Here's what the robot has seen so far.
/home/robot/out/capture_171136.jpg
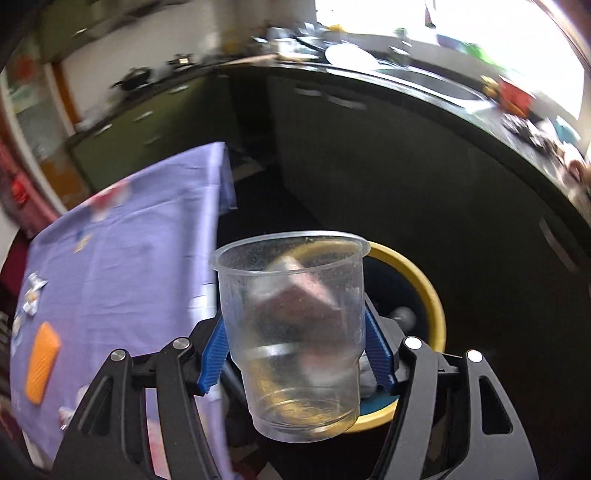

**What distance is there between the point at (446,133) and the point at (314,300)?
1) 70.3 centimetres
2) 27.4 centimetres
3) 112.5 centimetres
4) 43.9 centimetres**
4

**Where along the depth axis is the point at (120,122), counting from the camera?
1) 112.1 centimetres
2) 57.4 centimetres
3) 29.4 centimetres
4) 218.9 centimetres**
1

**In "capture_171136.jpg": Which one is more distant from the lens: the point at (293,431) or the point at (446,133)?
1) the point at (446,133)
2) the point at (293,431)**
1

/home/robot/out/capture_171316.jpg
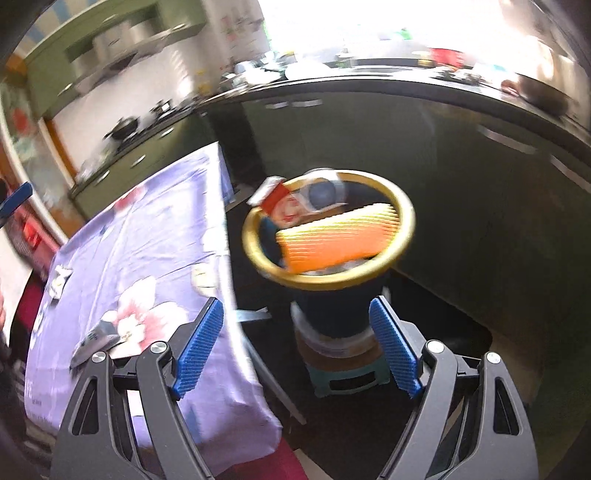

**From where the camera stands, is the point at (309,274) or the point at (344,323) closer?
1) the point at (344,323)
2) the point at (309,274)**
2

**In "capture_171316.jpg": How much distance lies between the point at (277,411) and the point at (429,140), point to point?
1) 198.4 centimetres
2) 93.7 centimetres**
2

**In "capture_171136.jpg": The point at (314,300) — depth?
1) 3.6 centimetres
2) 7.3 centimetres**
2

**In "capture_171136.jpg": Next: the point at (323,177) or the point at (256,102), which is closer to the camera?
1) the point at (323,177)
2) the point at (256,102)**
1

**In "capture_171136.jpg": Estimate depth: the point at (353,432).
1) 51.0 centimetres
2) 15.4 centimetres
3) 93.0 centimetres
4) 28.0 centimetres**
2

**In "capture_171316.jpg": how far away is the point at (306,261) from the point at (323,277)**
2.5 centimetres

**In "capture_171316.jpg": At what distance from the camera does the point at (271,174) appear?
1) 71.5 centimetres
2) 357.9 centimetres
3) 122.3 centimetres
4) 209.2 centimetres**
3

